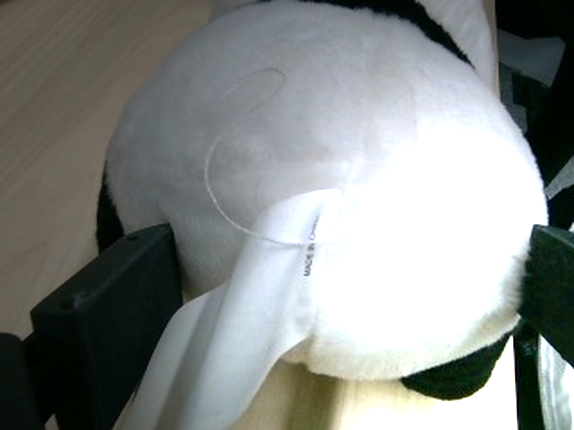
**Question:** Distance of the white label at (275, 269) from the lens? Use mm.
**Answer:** 74

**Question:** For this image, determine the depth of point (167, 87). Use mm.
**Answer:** 90

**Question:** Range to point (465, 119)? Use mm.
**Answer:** 81

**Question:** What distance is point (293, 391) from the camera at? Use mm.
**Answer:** 169

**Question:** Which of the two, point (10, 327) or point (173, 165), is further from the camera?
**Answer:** point (10, 327)

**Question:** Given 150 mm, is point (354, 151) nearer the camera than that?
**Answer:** yes

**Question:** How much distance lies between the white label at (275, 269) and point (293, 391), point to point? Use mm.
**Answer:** 116

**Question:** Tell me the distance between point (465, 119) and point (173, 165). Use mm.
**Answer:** 64

